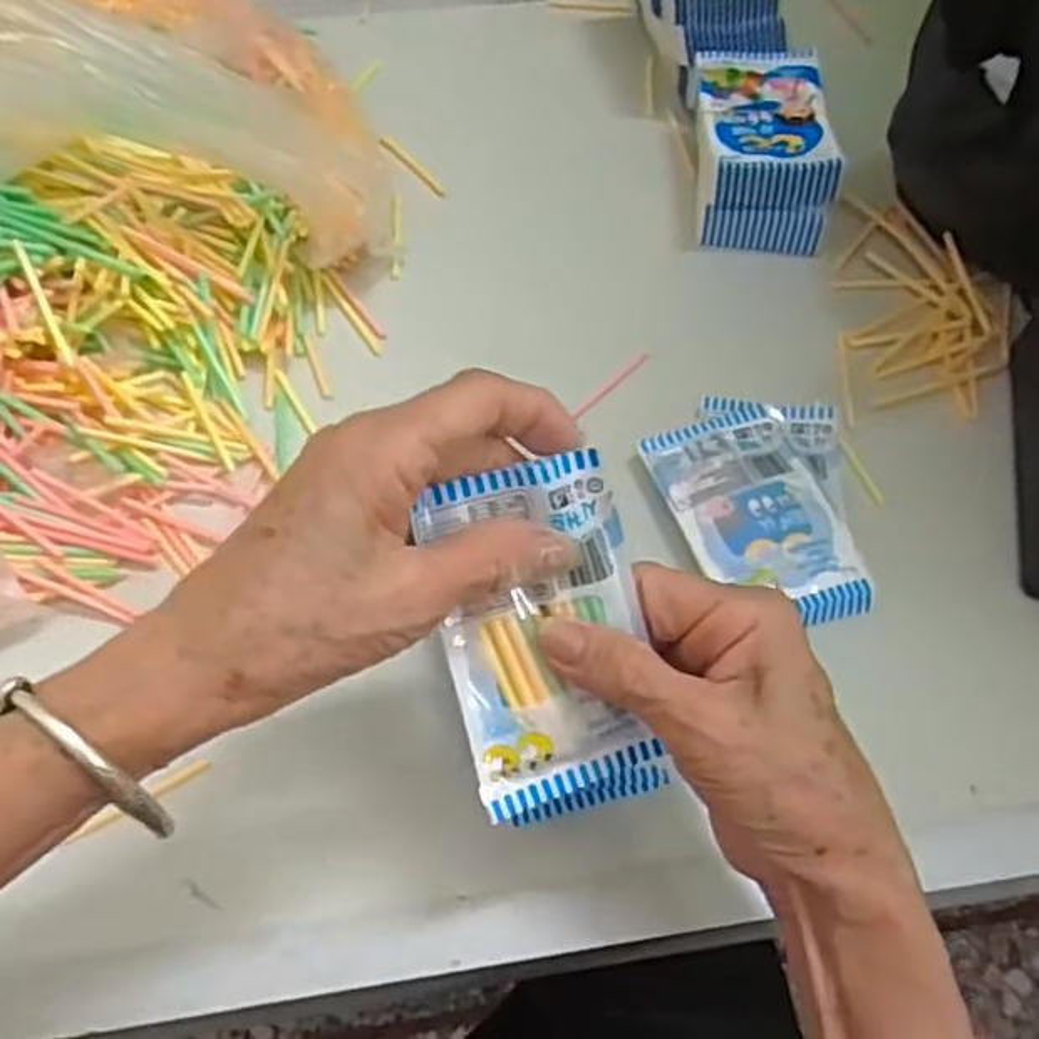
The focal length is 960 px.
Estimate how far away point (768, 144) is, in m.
0.515
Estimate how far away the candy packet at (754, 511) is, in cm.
43.2
